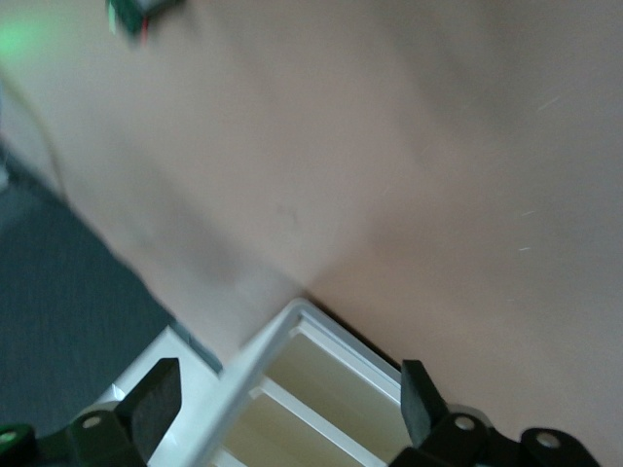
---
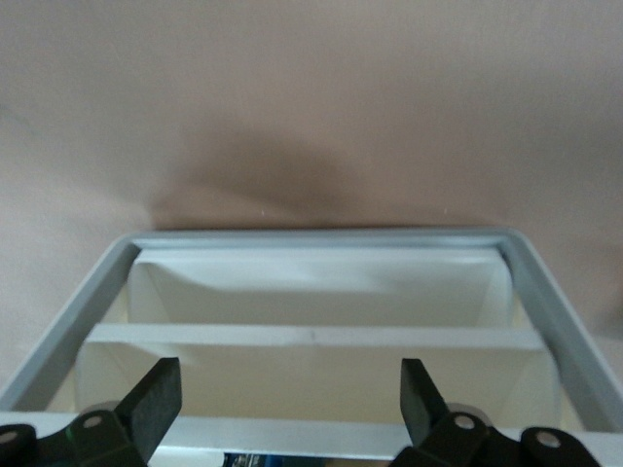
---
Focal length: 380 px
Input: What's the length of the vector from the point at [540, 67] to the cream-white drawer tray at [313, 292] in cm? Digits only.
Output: 19.0
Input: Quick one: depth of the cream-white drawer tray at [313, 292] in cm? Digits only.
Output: 27.3
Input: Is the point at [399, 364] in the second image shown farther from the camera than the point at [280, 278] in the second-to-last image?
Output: no
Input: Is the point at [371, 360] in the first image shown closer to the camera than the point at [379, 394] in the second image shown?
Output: no
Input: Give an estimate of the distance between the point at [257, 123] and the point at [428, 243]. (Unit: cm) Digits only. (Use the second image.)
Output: 13.5
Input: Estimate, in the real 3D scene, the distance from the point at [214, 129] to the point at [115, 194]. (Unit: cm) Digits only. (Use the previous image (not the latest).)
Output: 27.3
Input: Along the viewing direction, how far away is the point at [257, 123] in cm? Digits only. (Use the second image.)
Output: 22.6
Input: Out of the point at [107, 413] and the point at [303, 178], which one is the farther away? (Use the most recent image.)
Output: point at [303, 178]
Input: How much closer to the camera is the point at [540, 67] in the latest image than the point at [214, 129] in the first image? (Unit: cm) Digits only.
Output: 9.6
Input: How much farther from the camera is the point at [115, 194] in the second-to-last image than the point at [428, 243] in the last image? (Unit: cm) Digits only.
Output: 23.6
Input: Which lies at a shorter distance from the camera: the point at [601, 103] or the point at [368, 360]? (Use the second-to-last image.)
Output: point at [601, 103]
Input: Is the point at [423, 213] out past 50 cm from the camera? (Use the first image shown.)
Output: no
